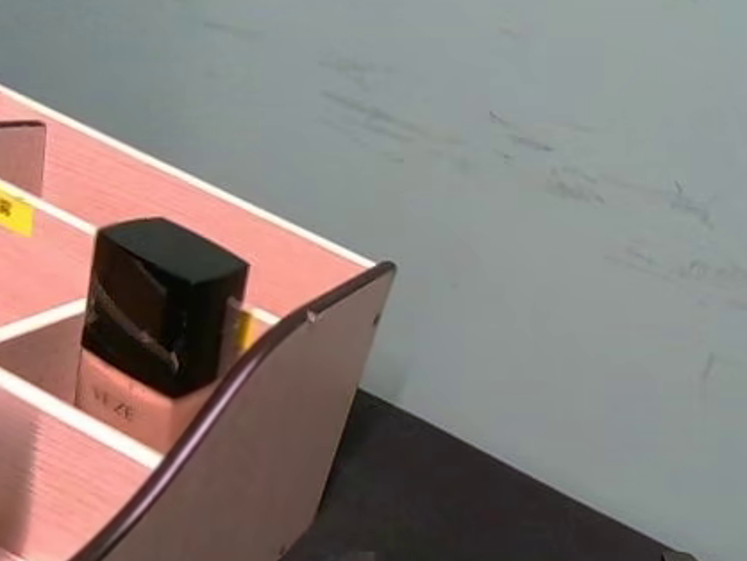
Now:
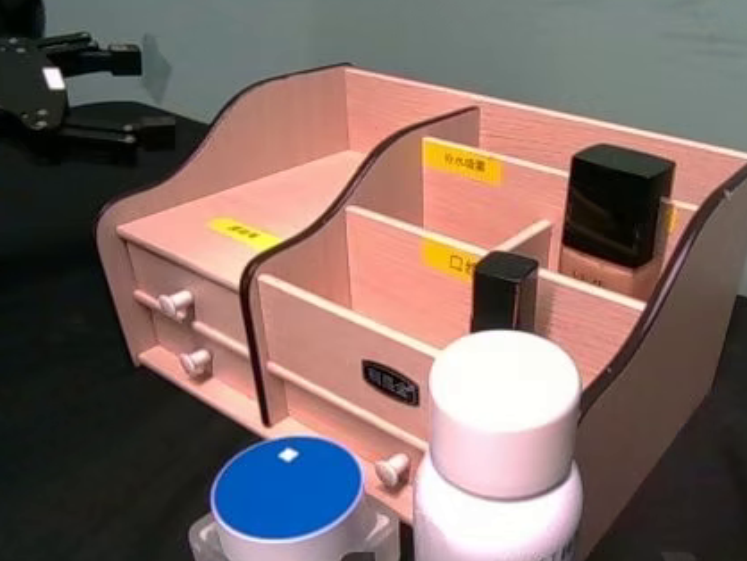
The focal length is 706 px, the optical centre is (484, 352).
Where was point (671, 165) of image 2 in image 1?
[242, 266]
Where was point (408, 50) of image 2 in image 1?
[14, 26]
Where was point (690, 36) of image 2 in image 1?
[353, 105]
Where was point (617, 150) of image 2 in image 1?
[175, 232]
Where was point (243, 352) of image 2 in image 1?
out of view
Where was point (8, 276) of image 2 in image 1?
out of view
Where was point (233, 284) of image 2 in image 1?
out of view
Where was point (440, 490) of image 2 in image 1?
out of view
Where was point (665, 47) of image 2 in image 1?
[326, 109]
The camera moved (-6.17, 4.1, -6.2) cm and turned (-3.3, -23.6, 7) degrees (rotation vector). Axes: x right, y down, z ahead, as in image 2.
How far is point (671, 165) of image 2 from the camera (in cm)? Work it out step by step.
Match in image 1: (242, 266)
Lens distortion: small
Without the rotation = (242, 266) rotated by (3.3, 23.6, -7) degrees = (530, 241)
Shift in x = 530 - 671 = -141 px
Pixels from centre = 530 - 484 = 46 px
Depth = (focal length · move right - pixels from centre · move ahead) / shift = (706 · (-6.17) - 46 · (-6.2)) / (-141) = (-4356.02 - (-285.2)) / (-141) = -4070.82 / (-141) = 28.9 cm
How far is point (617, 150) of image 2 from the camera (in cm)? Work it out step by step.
Match in image 1: (175, 232)
Lens distortion: small
Without the rotation = (175, 232) rotated by (3.3, 23.6, -7) degrees = (468, 220)
Shift in x = 468 - 617 = -149 px
Pixels from centre = 468 - 484 = -16 px
Depth = (focal length · move right - pixels from centre · move ahead) / shift = (706 · (-6.17) - (-16) · (-6.2)) / (-149) = (-4356.02 - 99.2) / (-149) = -4455.22 / (-149) = 29.9 cm
